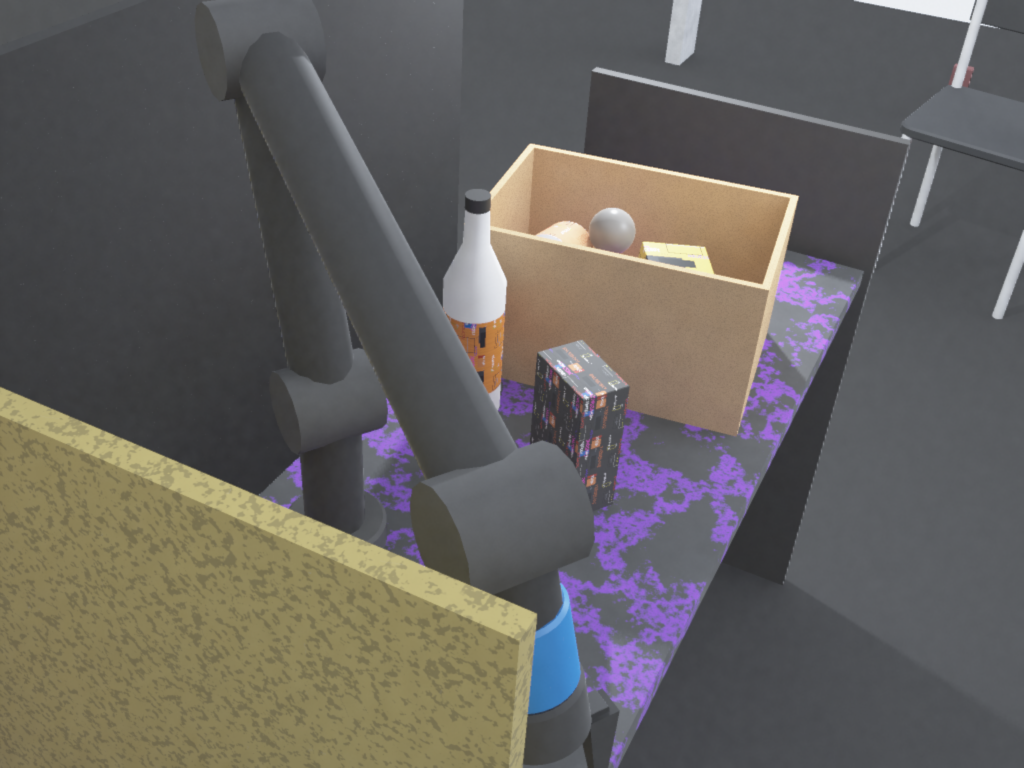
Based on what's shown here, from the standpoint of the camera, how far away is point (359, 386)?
3.562ft

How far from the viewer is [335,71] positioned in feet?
5.220

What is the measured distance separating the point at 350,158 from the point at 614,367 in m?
0.617

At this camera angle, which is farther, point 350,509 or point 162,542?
point 350,509

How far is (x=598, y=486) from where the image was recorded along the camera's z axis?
4.159ft

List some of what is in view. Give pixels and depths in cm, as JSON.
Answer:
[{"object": "bottle", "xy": [478, 294], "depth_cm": 130.1}, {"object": "box", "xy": [581, 414], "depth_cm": 118.4}]

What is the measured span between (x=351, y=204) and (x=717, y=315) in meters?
0.608

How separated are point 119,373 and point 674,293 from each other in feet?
2.266

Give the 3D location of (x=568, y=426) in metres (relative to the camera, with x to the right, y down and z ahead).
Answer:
(0.062, 0.047, 1.218)

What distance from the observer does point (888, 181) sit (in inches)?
67.45

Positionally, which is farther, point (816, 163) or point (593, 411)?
point (816, 163)

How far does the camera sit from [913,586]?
2259 millimetres

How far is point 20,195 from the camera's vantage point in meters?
1.148

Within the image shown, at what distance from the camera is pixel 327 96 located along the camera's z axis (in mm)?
944

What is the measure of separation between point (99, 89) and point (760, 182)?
1051 mm

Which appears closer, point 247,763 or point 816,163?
point 247,763

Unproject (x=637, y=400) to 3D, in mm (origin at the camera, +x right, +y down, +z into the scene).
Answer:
(163, 21, 1436)

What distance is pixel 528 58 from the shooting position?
4.547 meters
